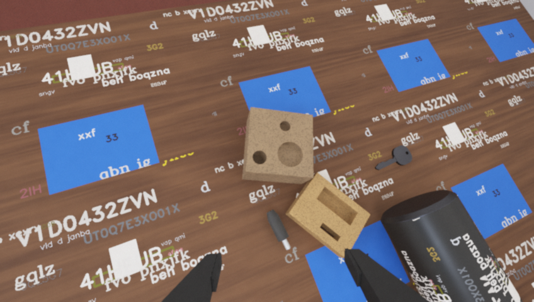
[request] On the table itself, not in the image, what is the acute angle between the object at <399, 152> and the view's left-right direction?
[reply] 25°
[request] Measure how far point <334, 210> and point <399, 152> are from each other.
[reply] 116 mm
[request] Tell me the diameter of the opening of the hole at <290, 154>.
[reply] 26 mm
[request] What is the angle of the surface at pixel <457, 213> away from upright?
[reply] 82°
